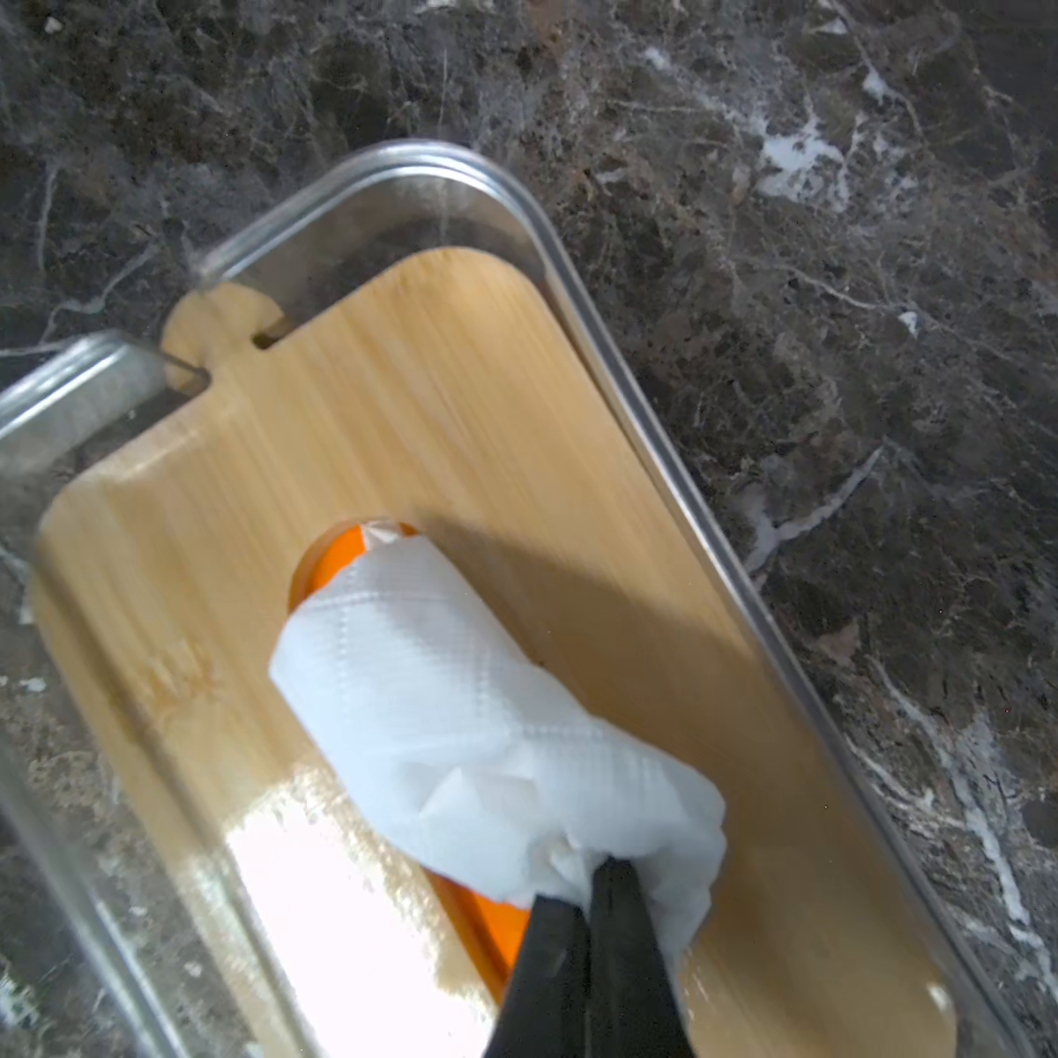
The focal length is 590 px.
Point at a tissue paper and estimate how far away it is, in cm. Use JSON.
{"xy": [502, 784], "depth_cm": 8.5}
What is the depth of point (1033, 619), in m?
0.195
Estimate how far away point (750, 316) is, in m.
0.198
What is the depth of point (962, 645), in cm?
19.5
